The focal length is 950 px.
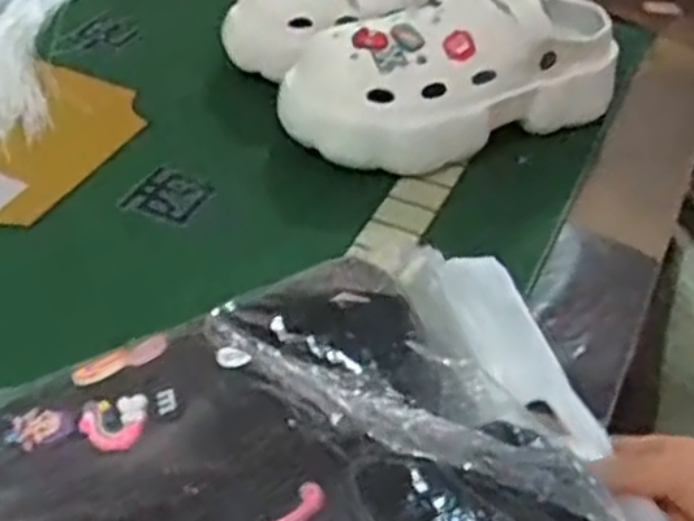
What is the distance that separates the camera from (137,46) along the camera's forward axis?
850mm

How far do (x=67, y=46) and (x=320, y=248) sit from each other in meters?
0.340

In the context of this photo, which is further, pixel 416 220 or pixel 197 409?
pixel 416 220

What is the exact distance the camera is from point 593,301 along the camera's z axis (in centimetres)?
65.0

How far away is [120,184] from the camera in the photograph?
708 millimetres

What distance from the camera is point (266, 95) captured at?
0.789m

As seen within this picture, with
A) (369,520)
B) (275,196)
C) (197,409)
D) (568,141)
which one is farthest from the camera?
(568,141)

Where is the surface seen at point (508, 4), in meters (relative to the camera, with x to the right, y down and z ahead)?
(0.120, -0.189, 0.712)

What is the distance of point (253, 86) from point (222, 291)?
237 mm

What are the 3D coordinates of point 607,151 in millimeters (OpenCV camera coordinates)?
(216, -90, 795)

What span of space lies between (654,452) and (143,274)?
1.139ft

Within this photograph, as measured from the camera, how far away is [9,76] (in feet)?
2.579

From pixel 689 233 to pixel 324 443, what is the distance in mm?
532

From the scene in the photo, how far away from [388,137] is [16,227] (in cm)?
27.6

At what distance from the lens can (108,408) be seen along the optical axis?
1.400 feet

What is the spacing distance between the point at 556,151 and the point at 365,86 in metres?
0.184

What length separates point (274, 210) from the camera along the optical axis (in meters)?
0.696

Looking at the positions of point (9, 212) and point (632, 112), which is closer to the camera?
point (9, 212)

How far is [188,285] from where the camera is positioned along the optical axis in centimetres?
63.5

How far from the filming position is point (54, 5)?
88.4 centimetres

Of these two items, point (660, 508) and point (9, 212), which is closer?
point (660, 508)

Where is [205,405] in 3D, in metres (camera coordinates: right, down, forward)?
(-0.062, 0.064, 0.414)

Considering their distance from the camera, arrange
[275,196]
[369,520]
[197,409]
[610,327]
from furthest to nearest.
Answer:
[275,196]
[610,327]
[197,409]
[369,520]
